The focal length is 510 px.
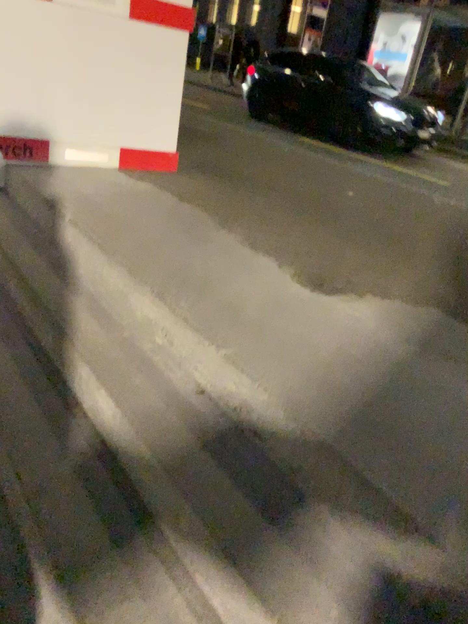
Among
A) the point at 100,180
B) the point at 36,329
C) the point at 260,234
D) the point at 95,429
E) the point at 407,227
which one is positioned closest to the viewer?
the point at 95,429

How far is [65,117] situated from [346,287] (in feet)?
7.51

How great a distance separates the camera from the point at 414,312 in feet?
6.77

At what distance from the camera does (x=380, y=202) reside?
420 cm

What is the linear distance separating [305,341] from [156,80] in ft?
8.79

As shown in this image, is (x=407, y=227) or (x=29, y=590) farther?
(x=407, y=227)

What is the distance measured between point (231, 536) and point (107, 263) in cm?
134

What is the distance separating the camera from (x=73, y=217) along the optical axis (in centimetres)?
256

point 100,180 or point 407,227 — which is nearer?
point 100,180

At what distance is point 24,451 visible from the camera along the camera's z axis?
154 centimetres

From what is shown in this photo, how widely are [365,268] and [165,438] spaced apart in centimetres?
144

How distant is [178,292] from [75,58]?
2179 millimetres

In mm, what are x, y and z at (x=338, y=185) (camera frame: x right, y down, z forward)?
(898, -1019, 4375)

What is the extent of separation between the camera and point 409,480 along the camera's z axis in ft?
3.75

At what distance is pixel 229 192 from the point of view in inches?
133

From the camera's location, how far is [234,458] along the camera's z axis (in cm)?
138

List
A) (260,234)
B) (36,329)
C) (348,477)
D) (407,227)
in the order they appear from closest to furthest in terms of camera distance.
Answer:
(348,477) < (36,329) < (260,234) < (407,227)

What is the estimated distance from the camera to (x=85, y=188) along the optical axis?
2818mm

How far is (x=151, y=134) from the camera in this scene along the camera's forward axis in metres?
3.75

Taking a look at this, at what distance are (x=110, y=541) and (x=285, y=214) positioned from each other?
229 cm

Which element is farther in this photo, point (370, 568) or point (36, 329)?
point (36, 329)

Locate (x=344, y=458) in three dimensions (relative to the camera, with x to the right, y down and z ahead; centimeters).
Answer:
(26, 37, 123)

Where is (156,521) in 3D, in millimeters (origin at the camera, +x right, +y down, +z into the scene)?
(-198, 555, 1320)
